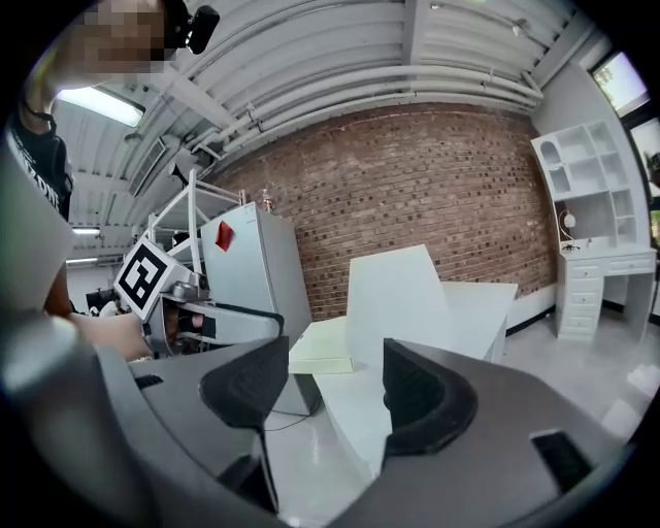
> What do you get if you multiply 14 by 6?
Multiplying 14 by 6 gives 84.
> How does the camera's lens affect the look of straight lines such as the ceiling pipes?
The wide-angle fisheye lens makes them look curved.
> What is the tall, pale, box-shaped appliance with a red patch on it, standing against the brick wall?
A refrigerator
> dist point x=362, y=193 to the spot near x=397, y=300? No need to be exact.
1.27 meters.
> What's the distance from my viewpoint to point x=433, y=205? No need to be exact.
1.18 meters.
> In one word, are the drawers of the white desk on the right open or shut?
Shut
